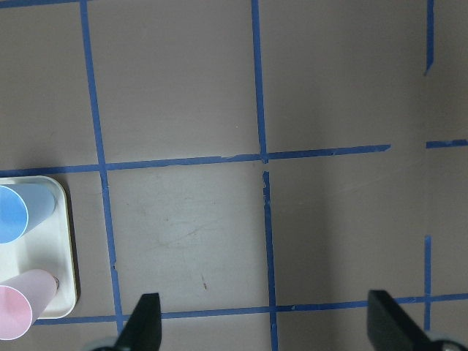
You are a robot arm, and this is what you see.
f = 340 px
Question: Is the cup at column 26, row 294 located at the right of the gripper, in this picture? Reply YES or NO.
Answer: NO

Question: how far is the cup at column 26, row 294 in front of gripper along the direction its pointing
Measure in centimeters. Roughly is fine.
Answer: Approximately 27 centimeters.

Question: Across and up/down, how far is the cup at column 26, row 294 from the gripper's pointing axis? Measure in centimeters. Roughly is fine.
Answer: 29 centimeters left / 13 centimeters down.

